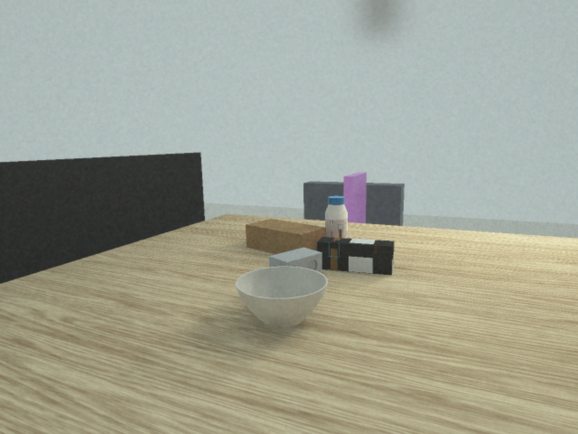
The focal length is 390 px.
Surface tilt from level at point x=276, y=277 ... 66°
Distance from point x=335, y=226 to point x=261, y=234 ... 13.8cm
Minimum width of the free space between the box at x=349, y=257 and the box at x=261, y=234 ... 3.7cm
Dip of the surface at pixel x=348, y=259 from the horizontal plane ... 90°
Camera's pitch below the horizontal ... 11°
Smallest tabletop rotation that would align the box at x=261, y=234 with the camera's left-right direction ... 41°
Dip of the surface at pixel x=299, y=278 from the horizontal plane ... 66°
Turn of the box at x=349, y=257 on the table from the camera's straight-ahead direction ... 72°
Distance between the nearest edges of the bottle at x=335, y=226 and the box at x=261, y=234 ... 1.2cm
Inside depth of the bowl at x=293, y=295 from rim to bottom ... 4.0cm
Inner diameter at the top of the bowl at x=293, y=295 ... 10.0cm
